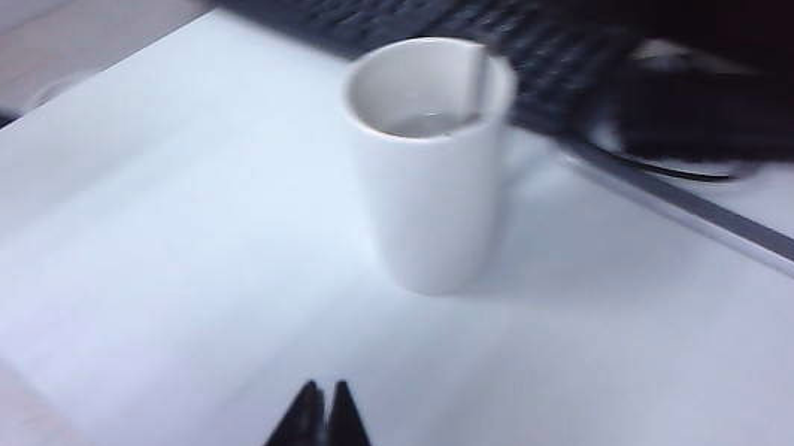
(1) Tell me the width of the cup in the real world. (Unit: inches)
Solution: roughly 2.8 inches
(2) How long is the cup in actual size? (Unit: inches)
Solution: roughly 5.4 inches
(3) which is nearer, the keyboard or the cup
Solution: the cup
(4) Judging from the image, how far is the keyboard near (349, 3) from the cup near (427, 154)? (Unit: inches)
Solution: roughly 12.3 inches
